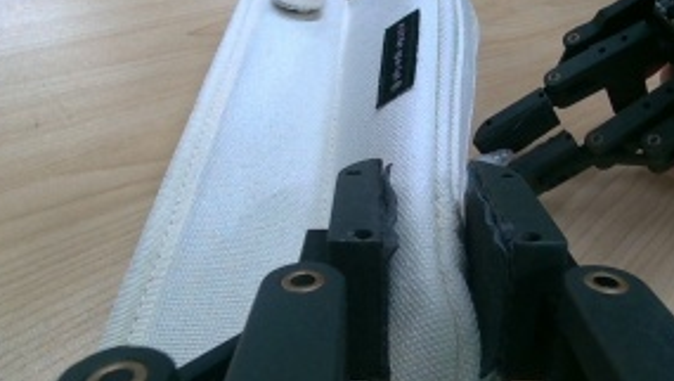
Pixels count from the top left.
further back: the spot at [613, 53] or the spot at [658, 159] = spot at [613, 53]
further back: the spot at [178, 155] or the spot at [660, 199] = spot at [660, 199]
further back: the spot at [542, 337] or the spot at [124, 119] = spot at [124, 119]
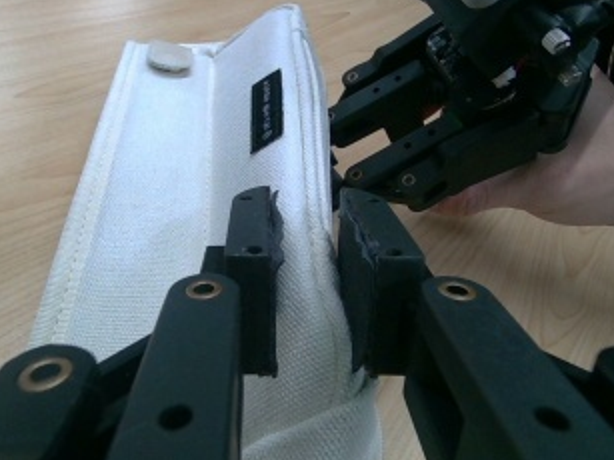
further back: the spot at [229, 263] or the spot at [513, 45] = spot at [513, 45]
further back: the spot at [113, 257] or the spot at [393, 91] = spot at [393, 91]
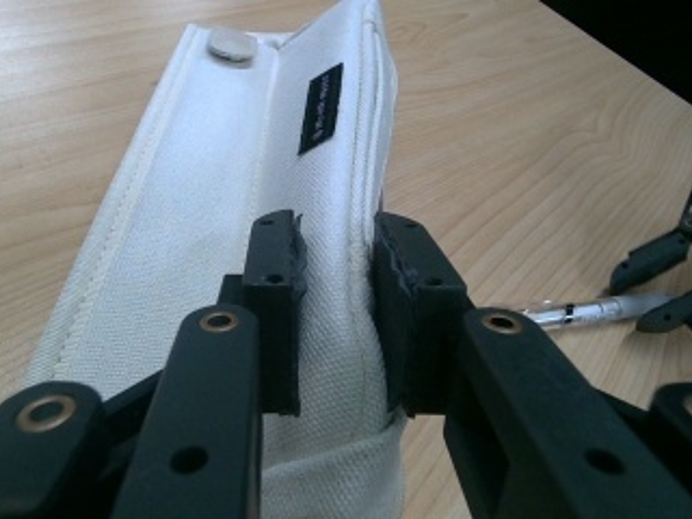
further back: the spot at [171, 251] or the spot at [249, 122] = spot at [249, 122]
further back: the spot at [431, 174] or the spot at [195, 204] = spot at [431, 174]
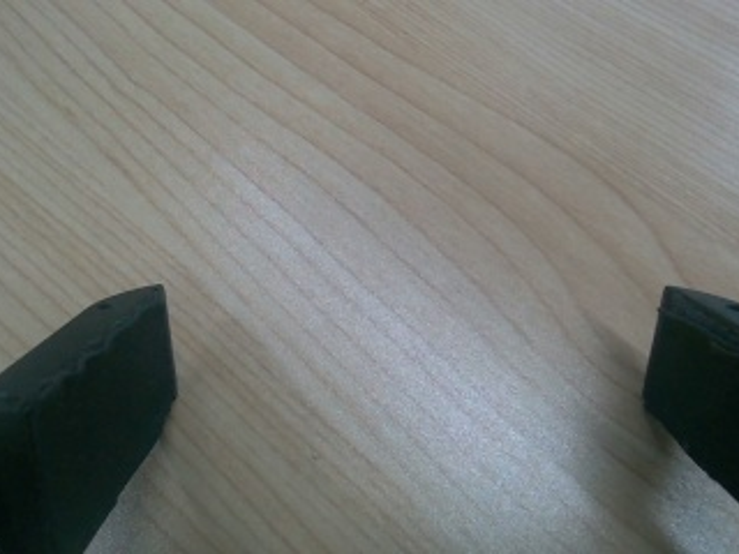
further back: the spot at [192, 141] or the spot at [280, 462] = spot at [192, 141]
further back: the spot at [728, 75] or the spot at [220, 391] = spot at [728, 75]
